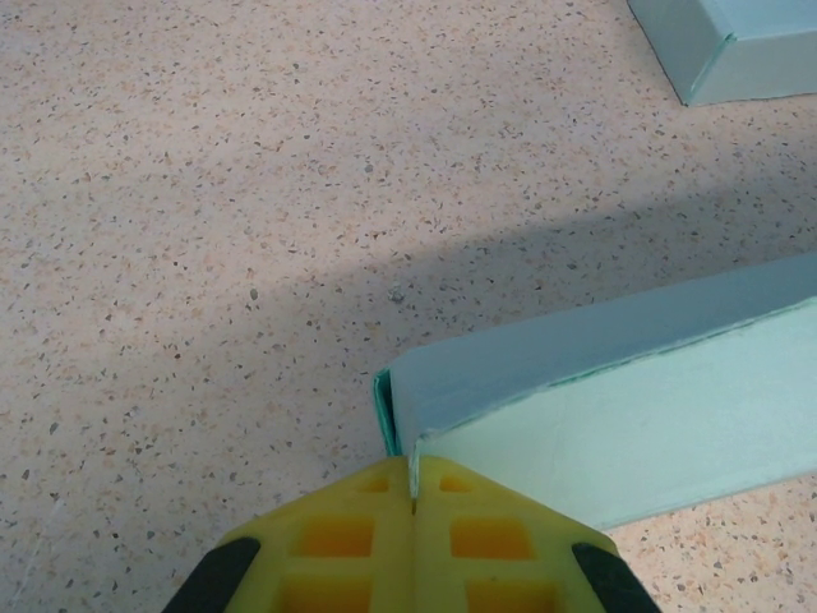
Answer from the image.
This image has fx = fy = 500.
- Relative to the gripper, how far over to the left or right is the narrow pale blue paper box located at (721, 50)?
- Right: 145 mm.
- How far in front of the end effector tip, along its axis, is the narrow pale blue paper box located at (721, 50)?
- 200 mm.
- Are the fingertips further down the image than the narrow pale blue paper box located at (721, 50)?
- Yes.
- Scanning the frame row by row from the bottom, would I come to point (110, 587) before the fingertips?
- Yes.
